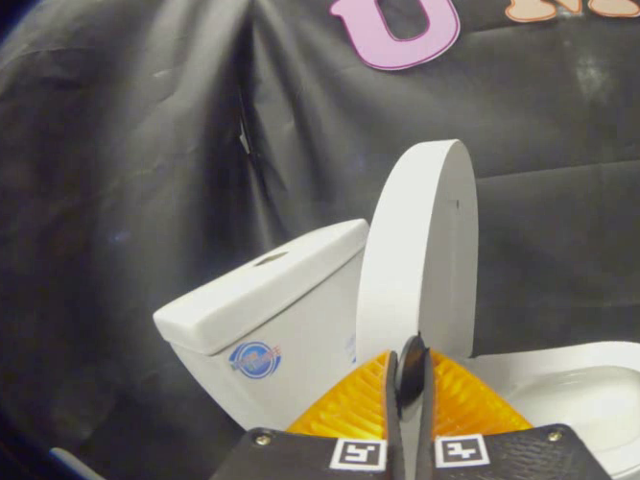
lens-to-surface at (271, 60) distance:
26.9 in
lens-to-surface at (404, 3) distance:
19.3 in
lens-to-surface at (626, 144) distance:
13.0 in
lens-to-surface at (460, 22) distance:
17.4 in
lens-to-surface at (164, 254) distance:
22.6 in
lens-to-surface at (515, 438) distance:
2.2 in
the surface at (358, 132) depth (from camera):
25.9 in
the surface at (164, 254) ↔ the surface at (358, 132) distance:
19.8 in
